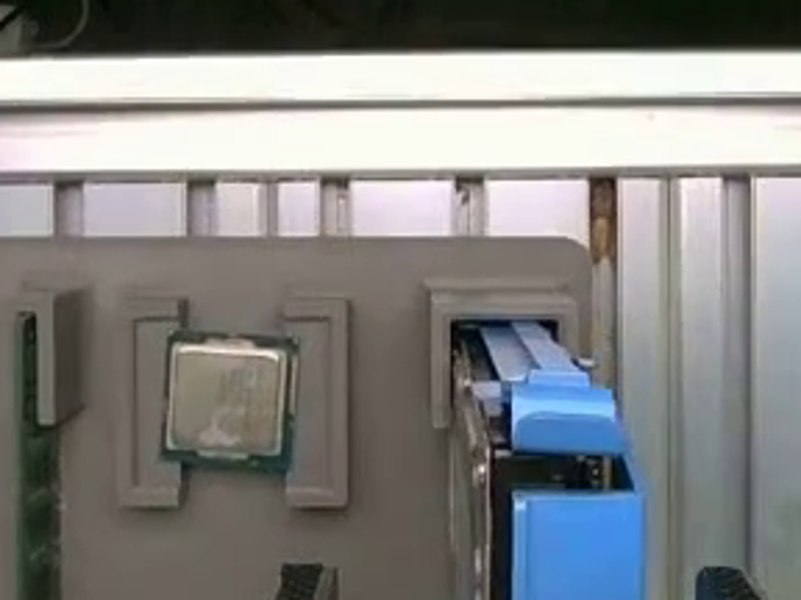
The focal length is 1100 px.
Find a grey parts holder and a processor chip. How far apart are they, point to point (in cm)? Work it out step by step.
Grey parts holder: at (393, 293), depth ≈ 32.0 cm
Processor chip: at (229, 395), depth ≈ 30.7 cm
Gap in the image plane ≈ 5.3 cm
Depth gap = 32.0 − 30.7 = 1.3 cm
Distance = √(gap in the image plane² + depth gap²) = √(5.3² + 1.3²) = 5.5 cm
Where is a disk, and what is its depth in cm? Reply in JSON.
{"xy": [568, 562], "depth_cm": 16.9}
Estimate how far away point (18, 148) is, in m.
0.327
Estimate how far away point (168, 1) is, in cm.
115.3
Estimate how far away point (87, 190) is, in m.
0.327
